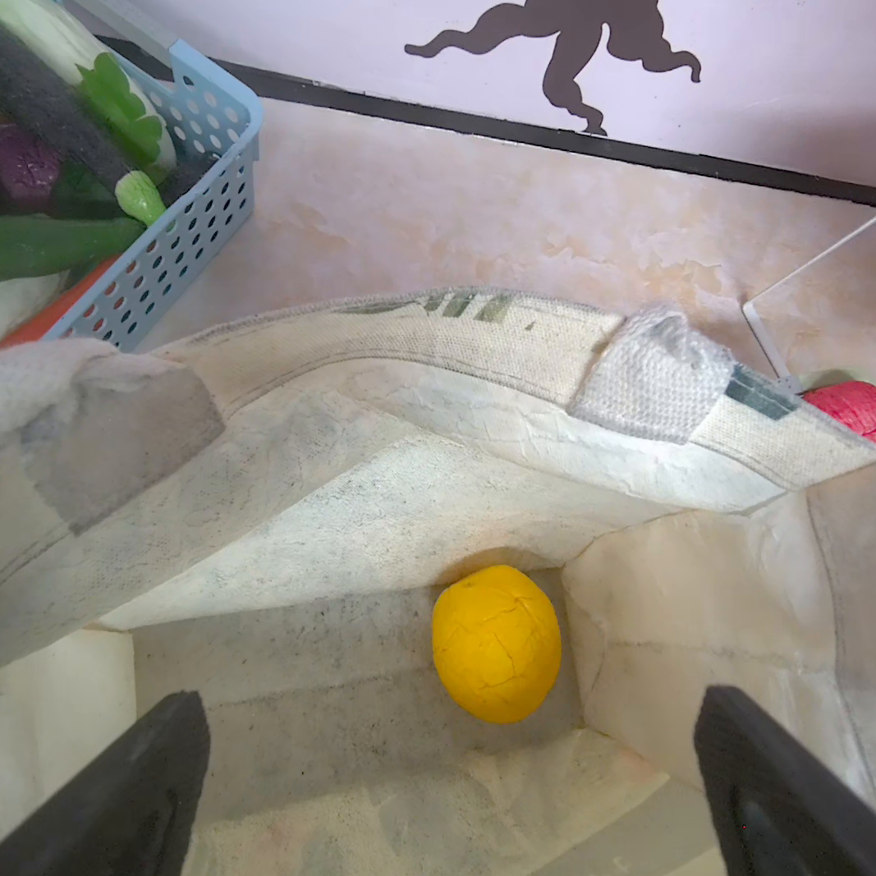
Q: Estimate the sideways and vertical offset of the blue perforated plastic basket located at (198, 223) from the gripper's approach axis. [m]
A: Left by 0.143 m and up by 0.035 m.
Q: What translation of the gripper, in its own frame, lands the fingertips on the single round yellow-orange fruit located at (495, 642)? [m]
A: Right by 0.026 m, down by 0.135 m and forward by 0.139 m.
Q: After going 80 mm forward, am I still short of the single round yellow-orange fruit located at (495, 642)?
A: Yes.
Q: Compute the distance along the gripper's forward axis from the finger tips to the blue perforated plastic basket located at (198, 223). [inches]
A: Approx. 10.8 in.
